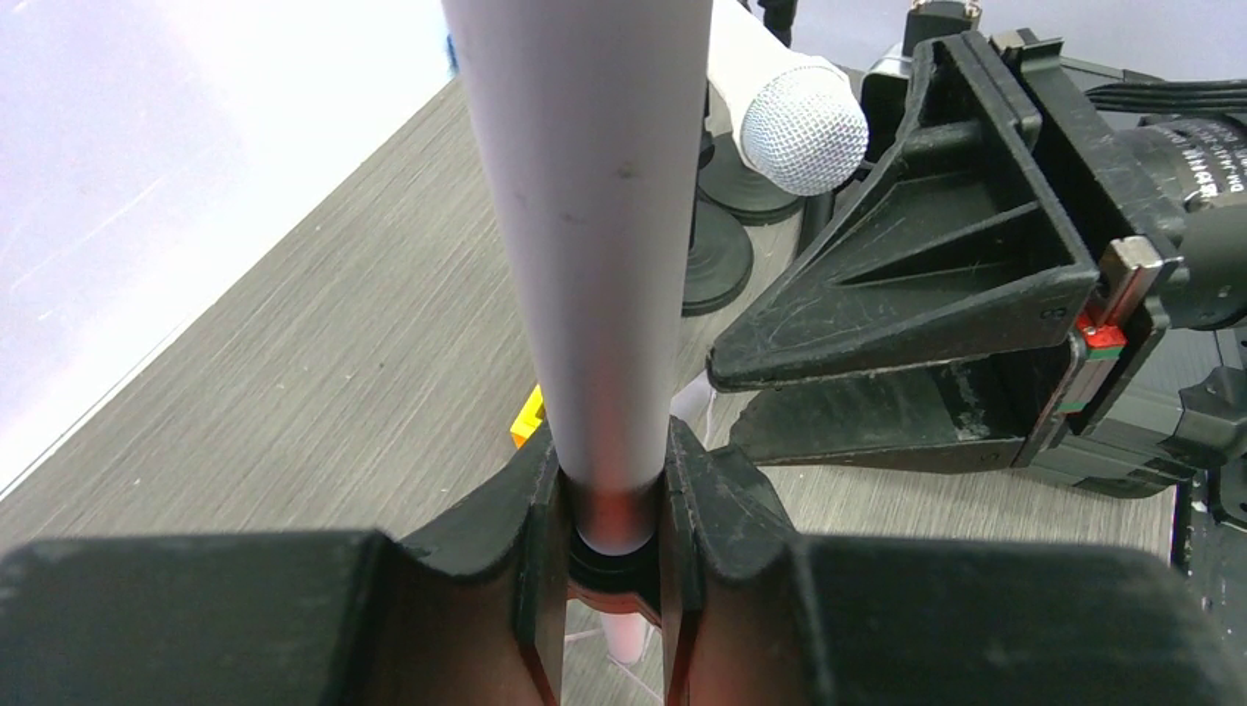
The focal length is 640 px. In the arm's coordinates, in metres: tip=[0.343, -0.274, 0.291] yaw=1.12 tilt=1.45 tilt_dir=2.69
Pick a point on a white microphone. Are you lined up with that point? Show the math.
White microphone: pixel (799, 121)
Where the gripper would land if lowered vertically: (638, 638)
Gap right in the image ≈ 0.071 m
Gap up in the image ≈ 0.144 m
Image right, in the arm's axes = (cos(yaw), sin(yaw)) = (cos(1.12), sin(1.12)) = (0.436, 0.900)
Image up, in the arm's axes = (-sin(yaw), cos(yaw)) = (-0.900, 0.436)
Move = gap right * image right + gap up * image up = 0.071 * (0.436, 0.900) + 0.144 * (-0.900, 0.436) = (-0.099, 0.127) m
New position = tip + move = (0.343, -0.274) + (-0.099, 0.127) = (0.244, -0.147) m
Distance to move = sqrt((-0.099)^2 + 0.127^2) = 0.161 m
Lined up (within 0.02 m)? 0.161 >= 0.02, so no
